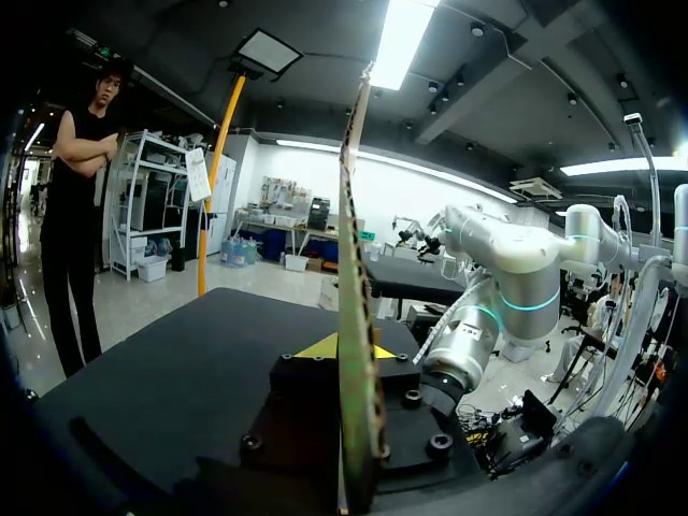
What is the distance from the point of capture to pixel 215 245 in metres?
3.875

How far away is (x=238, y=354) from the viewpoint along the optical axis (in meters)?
0.400

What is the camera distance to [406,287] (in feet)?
4.371

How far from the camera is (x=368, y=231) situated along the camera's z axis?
4.823m

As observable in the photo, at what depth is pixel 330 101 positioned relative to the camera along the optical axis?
373.4 cm

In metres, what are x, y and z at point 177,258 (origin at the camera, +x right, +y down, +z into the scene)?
(-2.422, 0.093, 2.627)

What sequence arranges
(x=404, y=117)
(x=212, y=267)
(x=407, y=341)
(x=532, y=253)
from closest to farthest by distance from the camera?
(x=532, y=253), (x=407, y=341), (x=212, y=267), (x=404, y=117)

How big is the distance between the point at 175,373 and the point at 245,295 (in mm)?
445

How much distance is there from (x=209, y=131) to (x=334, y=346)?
5.268 meters

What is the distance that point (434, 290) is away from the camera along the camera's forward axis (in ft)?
4.399

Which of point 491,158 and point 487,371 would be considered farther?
point 491,158

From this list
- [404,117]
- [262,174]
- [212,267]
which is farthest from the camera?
[262,174]

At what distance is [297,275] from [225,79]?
3.631 m

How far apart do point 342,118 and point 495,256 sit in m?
4.783

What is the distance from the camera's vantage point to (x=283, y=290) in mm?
2934

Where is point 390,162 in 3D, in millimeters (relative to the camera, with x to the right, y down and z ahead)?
(1012, -2013, 4778)

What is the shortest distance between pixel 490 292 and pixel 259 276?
3323 millimetres

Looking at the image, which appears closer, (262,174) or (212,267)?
(212,267)

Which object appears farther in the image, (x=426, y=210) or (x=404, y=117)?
(x=426, y=210)

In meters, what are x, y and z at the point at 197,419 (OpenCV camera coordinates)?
(-0.213, 0.241, 0.204)

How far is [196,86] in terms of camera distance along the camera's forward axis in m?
2.342

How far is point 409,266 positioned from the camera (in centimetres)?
202.5

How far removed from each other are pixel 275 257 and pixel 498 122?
4882 mm
